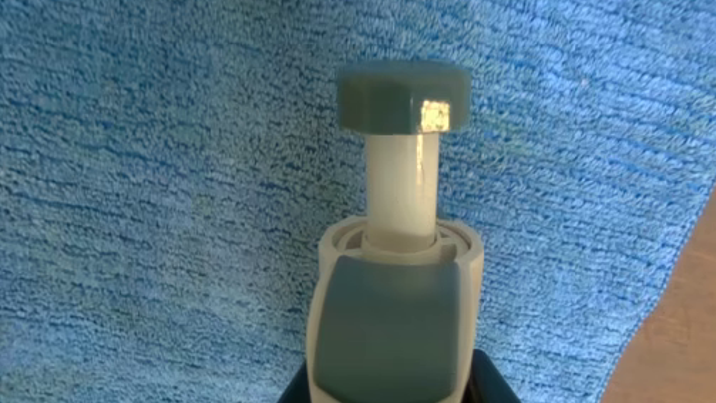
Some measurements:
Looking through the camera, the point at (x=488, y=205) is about 6.2 inches away.
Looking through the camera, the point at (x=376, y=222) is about 2.9 inches away.
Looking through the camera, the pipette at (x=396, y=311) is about 2.5 inches away.
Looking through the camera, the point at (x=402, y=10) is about 5.6 inches away.
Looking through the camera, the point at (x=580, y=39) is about 5.7 inches away.
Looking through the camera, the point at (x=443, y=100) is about 2.6 inches away.
